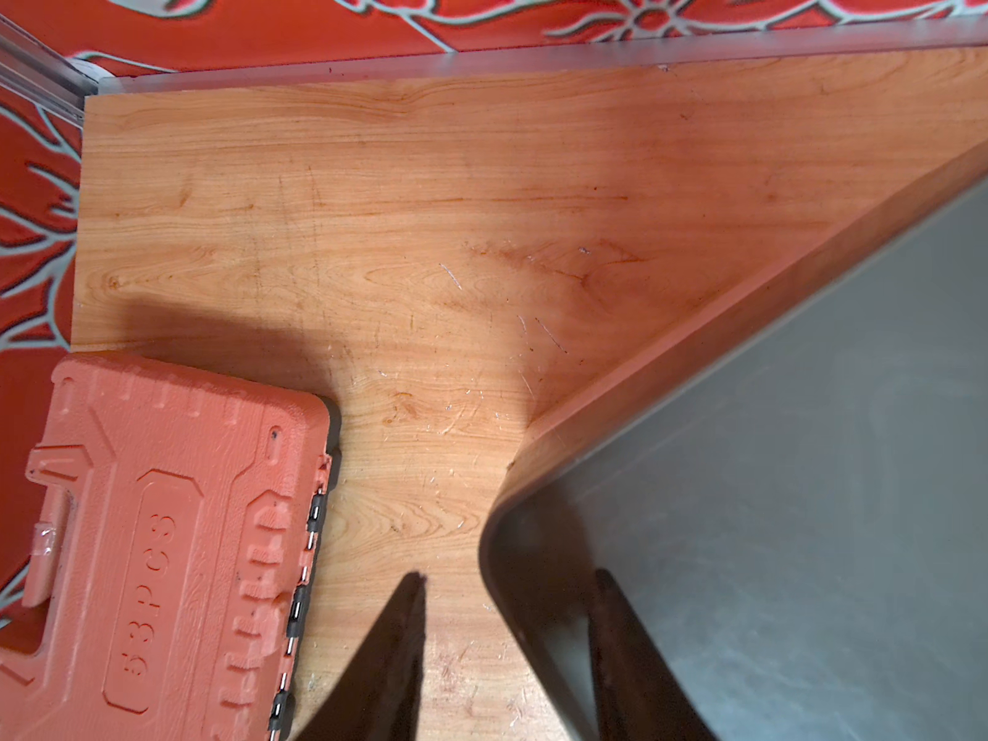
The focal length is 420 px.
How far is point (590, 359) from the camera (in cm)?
30.3
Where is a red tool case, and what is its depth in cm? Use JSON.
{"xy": [183, 464], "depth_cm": 26.9}
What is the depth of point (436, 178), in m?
0.321
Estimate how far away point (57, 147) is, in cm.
37.6
